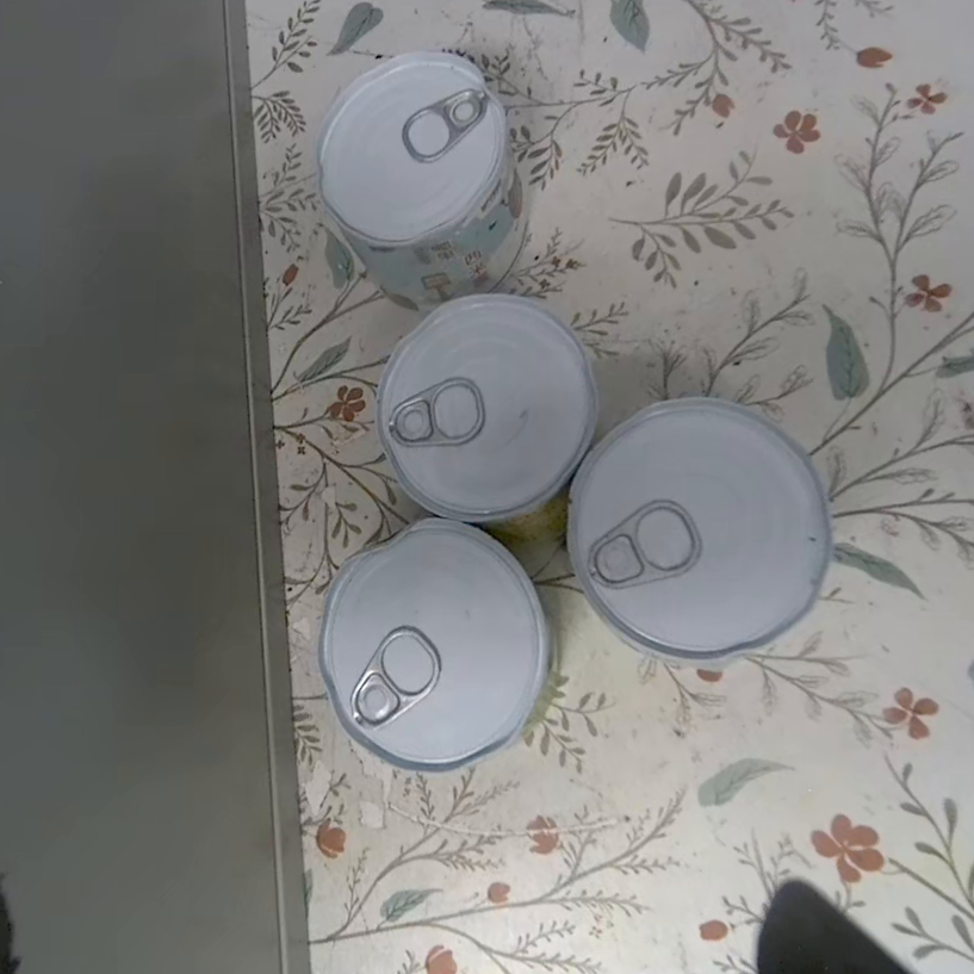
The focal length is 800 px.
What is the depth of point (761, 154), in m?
0.325
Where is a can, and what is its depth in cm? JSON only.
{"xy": [419, 172], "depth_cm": 30.0}
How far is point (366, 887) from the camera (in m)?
0.303
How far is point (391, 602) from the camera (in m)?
0.264
